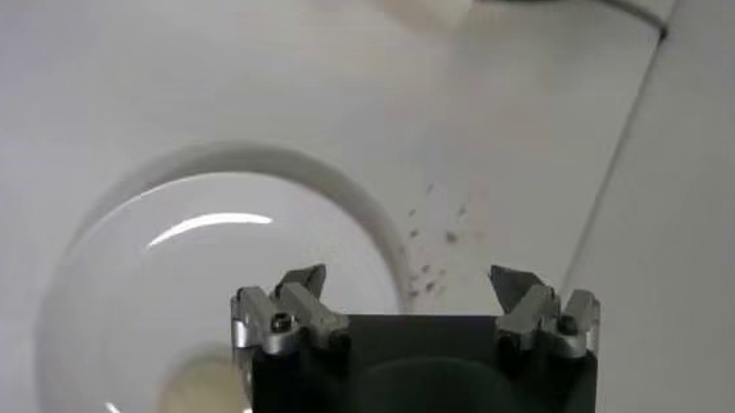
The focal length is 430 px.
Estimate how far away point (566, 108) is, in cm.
47.2
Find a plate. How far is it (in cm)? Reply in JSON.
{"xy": [209, 235], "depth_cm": 39.8}
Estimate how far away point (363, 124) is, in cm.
42.5
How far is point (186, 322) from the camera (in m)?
0.404
